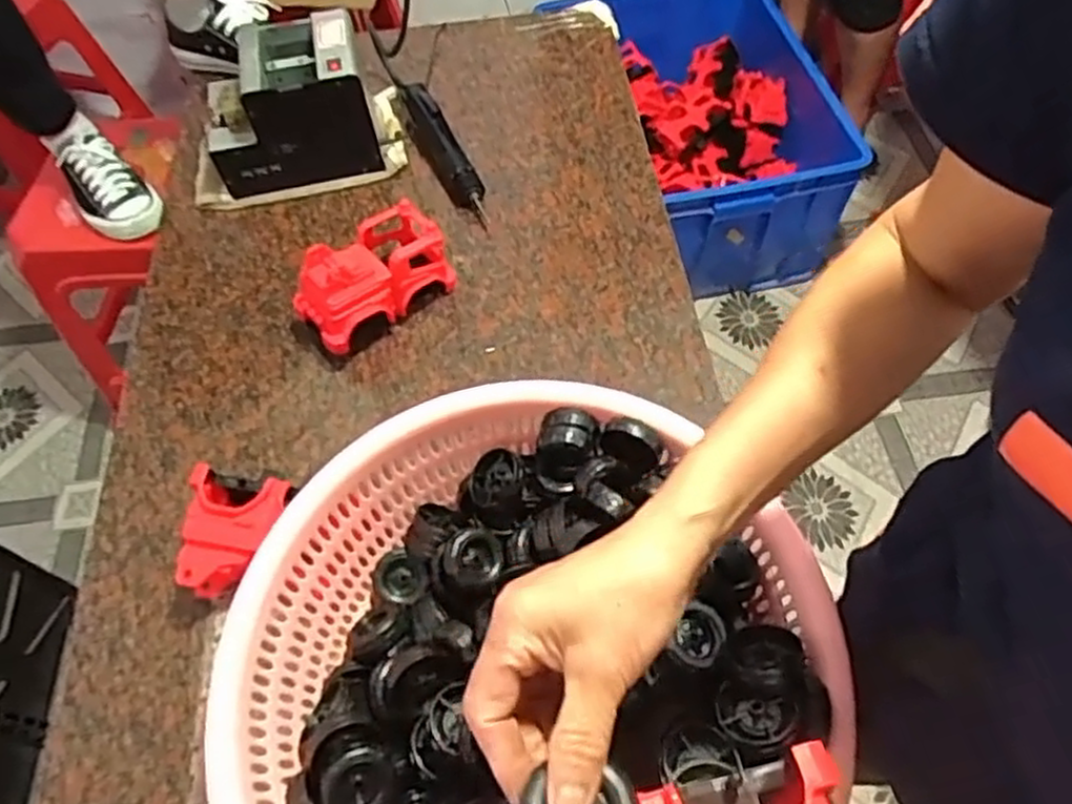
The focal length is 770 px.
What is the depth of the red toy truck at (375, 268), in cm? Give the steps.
Edge pixels: (298, 316), (440, 228)
Actual size across the view ~ 16.8 cm
Apparent size = sqrt((440 - 298)**2 + (316 - 228)**2) = 167 px
Depth = focal length * actual size / apparent size = 770 * 16.8 / 167 = 77.5 cm
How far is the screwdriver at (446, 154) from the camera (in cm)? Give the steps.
Edge pixels: (402, 85), (484, 226)
Actual size across the view ~ 19.7 cm
Apparent size = sqrt((484 - 402)**2 + (226 - 85)**2) = 163 px
Depth = focal length * actual size / apparent size = 770 * 19.7 / 163 = 93.1 cm
